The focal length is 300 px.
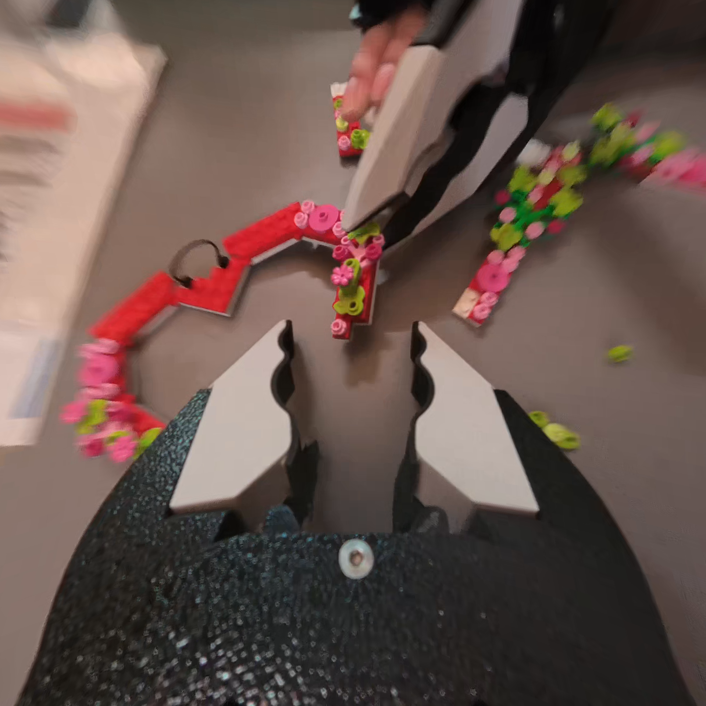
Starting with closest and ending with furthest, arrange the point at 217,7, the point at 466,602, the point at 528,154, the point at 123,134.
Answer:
the point at 466,602 → the point at 528,154 → the point at 123,134 → the point at 217,7

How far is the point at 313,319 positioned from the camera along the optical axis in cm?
16.4

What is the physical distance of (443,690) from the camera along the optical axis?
1.48 inches

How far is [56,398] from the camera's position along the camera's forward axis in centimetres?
15.7

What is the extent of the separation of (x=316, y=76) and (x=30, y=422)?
0.283m

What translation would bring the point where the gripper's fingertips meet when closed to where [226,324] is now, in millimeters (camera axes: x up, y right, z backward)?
(1, -71, -13)

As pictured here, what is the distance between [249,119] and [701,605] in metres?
0.350

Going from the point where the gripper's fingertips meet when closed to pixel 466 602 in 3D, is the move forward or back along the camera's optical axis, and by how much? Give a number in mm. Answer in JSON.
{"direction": "back", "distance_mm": 107}

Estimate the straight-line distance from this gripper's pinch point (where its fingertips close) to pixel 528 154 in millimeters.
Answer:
155

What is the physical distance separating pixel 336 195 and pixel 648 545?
23.4 cm

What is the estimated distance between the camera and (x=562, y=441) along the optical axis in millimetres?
136

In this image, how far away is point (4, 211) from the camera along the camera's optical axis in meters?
0.192

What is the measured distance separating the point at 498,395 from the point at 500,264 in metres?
0.098

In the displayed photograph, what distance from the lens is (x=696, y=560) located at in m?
0.124

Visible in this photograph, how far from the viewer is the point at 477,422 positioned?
3.17 inches

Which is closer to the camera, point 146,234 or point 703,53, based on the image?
point 146,234

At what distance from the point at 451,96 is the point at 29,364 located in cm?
24.4

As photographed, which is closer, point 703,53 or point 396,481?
point 396,481

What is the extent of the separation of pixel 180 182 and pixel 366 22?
0.461 feet

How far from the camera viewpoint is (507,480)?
66mm

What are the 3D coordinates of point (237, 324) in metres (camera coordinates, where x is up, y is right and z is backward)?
(0.016, -0.064, -0.165)

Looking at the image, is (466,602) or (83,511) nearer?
(466,602)

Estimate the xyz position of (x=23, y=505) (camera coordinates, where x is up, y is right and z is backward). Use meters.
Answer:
(-0.074, -0.160, -0.144)

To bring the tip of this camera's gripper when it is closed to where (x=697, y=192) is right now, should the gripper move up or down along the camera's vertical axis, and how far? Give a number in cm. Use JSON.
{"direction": "up", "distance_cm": 8.0}

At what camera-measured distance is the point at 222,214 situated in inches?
7.30

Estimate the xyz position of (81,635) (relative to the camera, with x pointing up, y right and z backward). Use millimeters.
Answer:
(-42, -41, -45)

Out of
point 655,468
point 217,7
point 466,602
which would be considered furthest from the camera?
point 217,7
